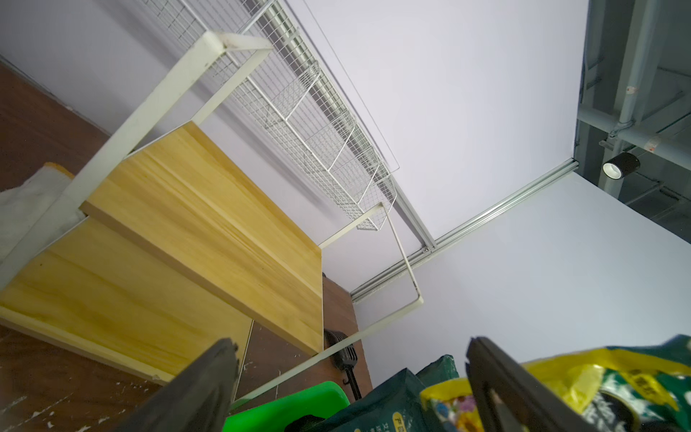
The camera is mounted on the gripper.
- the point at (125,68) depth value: 16.8 in
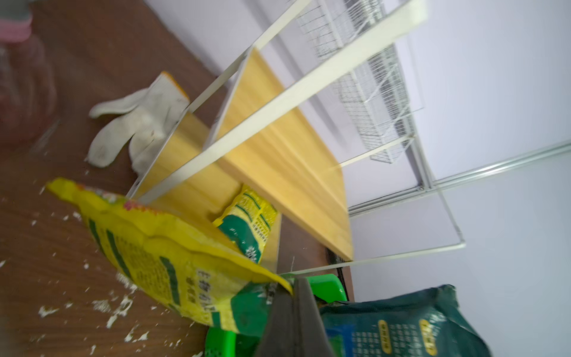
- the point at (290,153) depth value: 10.5 in
